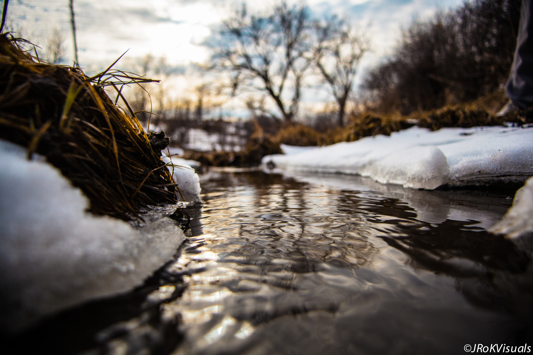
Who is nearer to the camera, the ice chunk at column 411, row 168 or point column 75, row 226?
Point column 75, row 226
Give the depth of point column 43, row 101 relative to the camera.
Approximately 16.7 inches
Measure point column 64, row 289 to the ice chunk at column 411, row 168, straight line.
Approximately 38.2 inches
